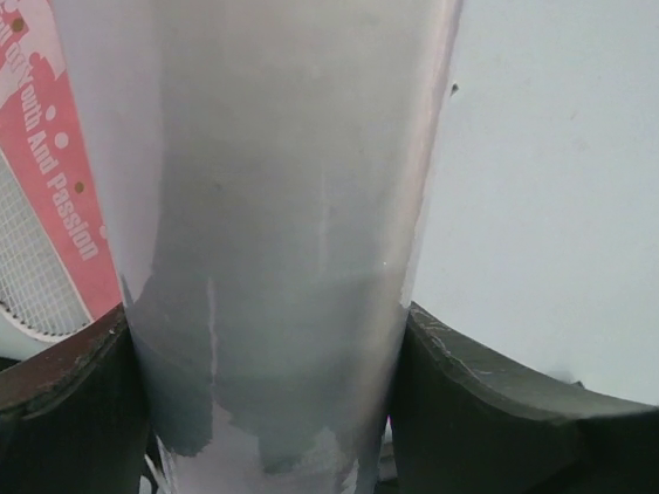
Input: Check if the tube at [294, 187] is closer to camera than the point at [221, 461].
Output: Yes
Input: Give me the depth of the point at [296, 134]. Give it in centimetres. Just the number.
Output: 6.1
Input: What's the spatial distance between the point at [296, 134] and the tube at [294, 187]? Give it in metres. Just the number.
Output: 0.008
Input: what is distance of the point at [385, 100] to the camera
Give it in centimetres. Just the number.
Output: 6.3
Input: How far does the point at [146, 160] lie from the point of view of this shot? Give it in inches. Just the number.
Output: 2.6
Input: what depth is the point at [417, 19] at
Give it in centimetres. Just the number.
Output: 5.9
